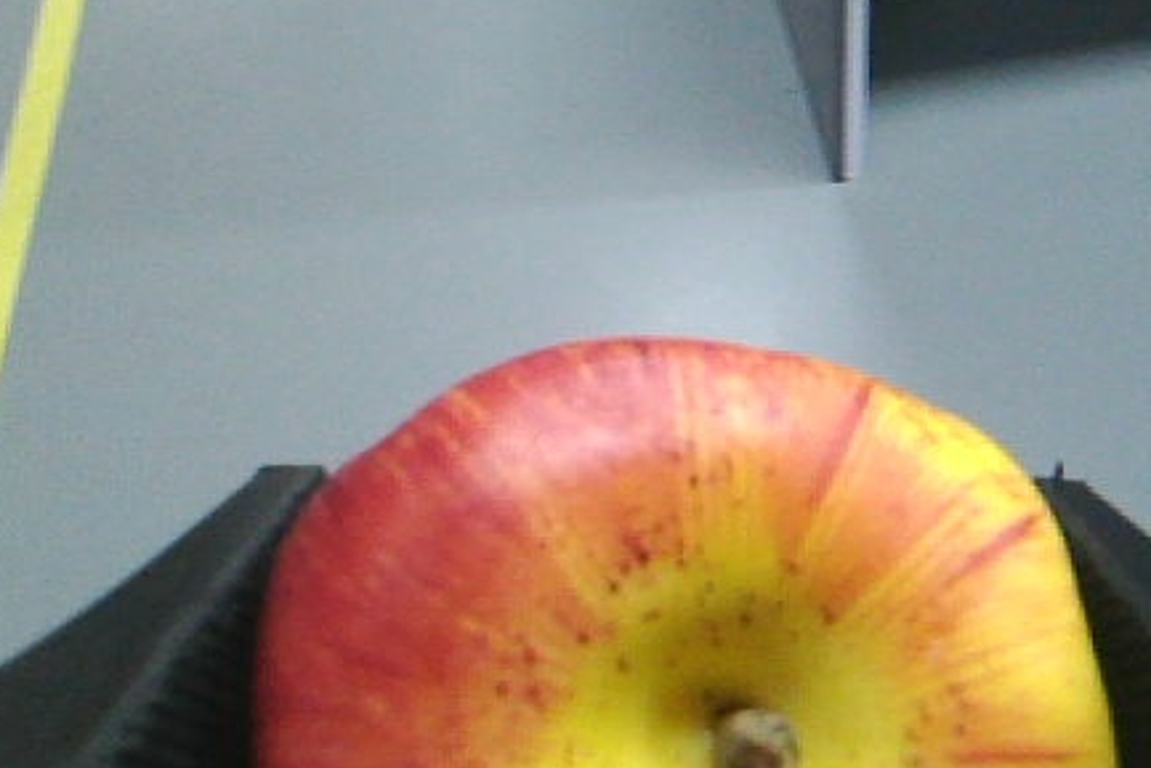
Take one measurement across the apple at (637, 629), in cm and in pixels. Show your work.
Physical size ≈ 6.2 cm
Edges: (261, 629), (1085, 629)
Apparent size = 1085 − 261 = 824 px
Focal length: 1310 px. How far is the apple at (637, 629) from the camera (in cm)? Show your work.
Distance from the camera = focal length × physical size / apparent size = 1310 × 6.2 / 824 = 9.9 cm
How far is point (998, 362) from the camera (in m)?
1.359
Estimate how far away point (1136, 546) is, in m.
0.106
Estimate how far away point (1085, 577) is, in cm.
10.4
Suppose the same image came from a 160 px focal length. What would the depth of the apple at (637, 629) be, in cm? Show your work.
Distance from the camera = focal length × physical size / apparent size = 160 × 6.2 / 824 = 1.2 cm
